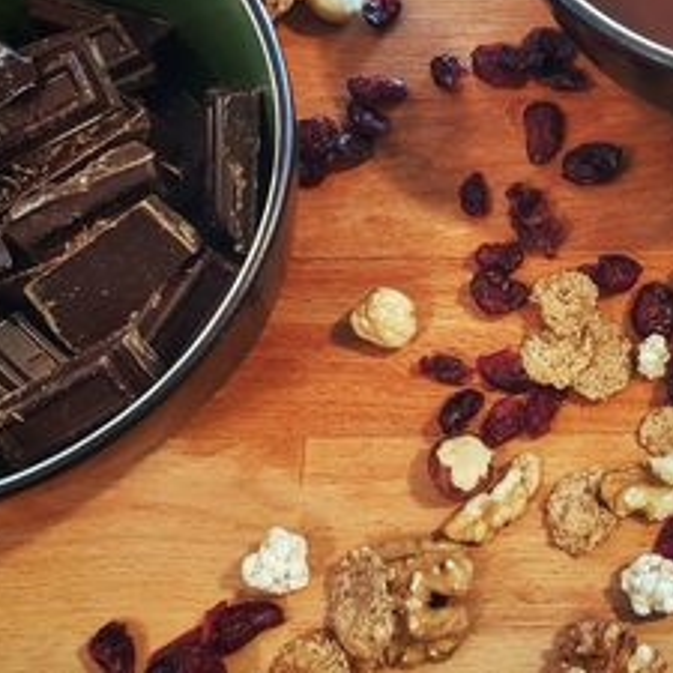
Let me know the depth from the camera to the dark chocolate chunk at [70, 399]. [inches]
16.4
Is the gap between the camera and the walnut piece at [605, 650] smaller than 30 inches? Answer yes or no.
Yes.
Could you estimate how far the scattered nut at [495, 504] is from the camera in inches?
17.1
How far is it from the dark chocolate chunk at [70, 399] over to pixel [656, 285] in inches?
5.0
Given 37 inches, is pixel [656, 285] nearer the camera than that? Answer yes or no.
Yes.
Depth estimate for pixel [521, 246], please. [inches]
18.2
